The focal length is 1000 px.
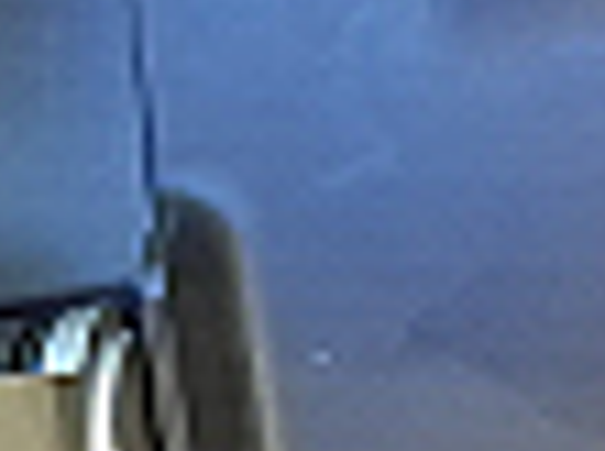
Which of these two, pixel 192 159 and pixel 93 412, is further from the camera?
pixel 192 159

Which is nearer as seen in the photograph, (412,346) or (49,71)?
(412,346)

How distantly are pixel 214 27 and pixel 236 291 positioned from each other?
0.394 feet

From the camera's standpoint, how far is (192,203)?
0.422 m

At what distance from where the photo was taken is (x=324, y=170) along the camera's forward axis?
16.51 inches

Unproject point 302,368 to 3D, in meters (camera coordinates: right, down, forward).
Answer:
(-0.001, 0.056, 0.402)

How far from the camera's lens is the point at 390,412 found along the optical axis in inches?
15.58

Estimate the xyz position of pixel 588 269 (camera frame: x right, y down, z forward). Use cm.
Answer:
(10.1, 1.6, 40.1)

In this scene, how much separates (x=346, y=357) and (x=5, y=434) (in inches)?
5.91

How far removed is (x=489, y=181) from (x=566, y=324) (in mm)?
60

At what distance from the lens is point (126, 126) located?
469 mm

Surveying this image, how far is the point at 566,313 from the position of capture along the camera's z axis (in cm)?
39.8

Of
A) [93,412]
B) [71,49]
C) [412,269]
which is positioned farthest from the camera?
[71,49]

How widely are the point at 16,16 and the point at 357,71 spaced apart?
19.3 cm

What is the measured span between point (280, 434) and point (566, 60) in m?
0.182

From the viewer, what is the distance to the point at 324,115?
425 millimetres

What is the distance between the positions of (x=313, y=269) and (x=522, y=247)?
0.077 m

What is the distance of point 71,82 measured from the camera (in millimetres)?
486

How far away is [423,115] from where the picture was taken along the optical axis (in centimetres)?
42.0

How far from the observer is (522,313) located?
1.311ft

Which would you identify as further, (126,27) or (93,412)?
(126,27)

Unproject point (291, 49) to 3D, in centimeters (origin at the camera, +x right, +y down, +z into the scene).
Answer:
(-0.6, -7.5, 43.5)

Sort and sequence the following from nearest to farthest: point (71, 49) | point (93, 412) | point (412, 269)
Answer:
point (93, 412)
point (412, 269)
point (71, 49)
